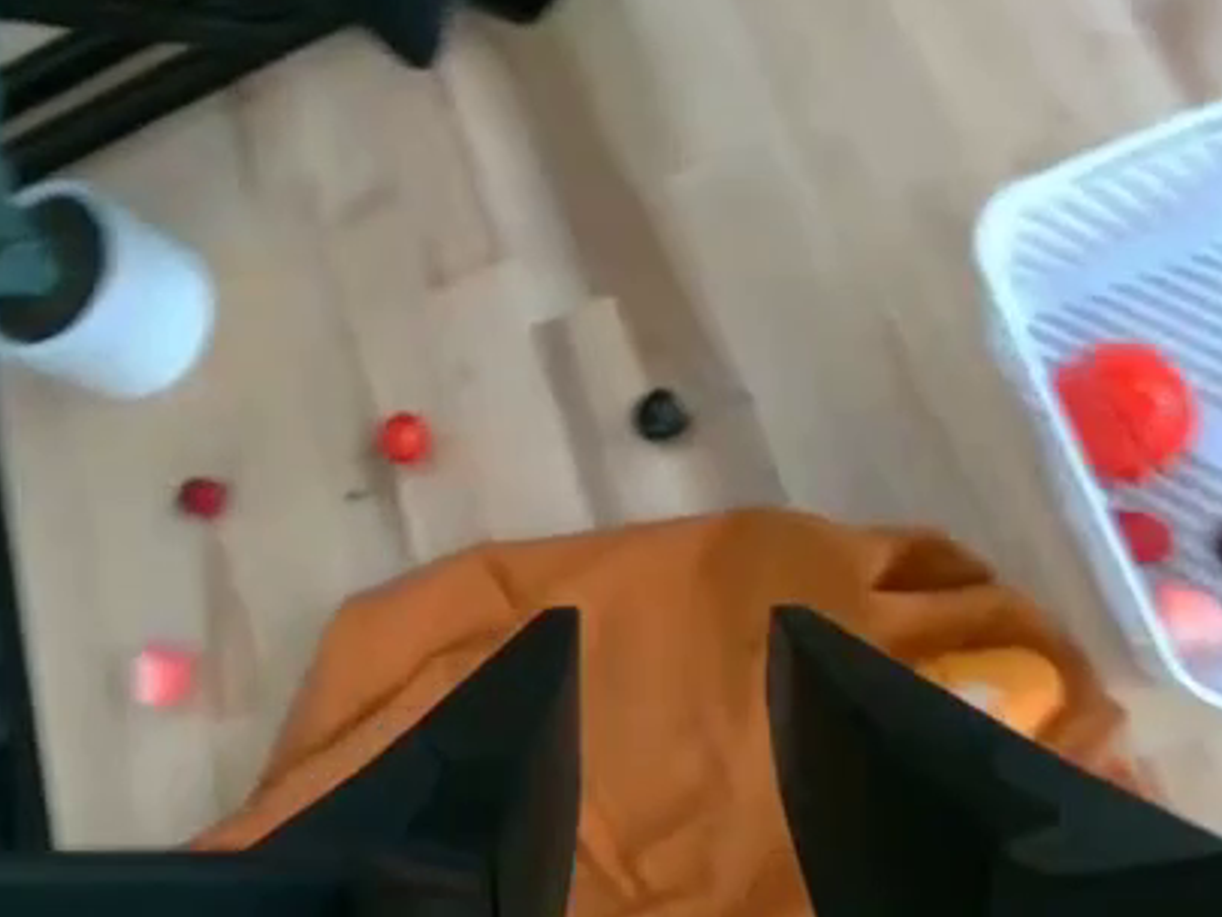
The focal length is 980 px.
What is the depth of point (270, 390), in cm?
51.4
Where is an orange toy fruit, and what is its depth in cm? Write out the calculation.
Position in the image: (1123, 387)
Edge pixels: (1099, 344), (1161, 468)
Size in the image = sqrt((1161 - 1099)**2 + (468 - 344)**2) = 139 px
Real size ~ 5.1 cm
Depth = focal length * real size / size in the image = 980 * 5.1 / 139 = 36.0 cm
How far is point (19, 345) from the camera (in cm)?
47.1
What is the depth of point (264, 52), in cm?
55.3
